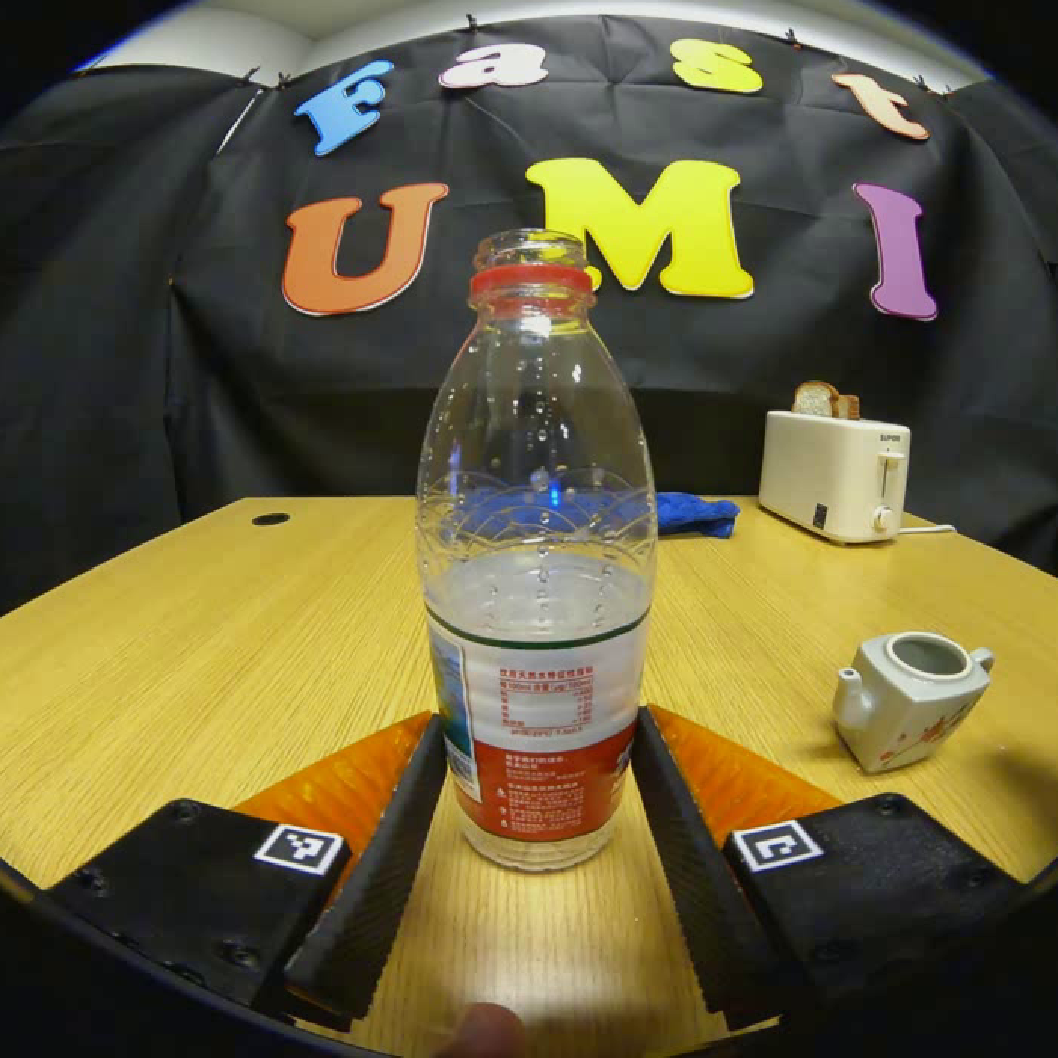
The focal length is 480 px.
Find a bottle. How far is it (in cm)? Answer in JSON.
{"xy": [532, 479], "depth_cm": 9.6}
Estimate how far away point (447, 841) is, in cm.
14.1
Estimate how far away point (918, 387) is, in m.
0.606
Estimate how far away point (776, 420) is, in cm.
55.2
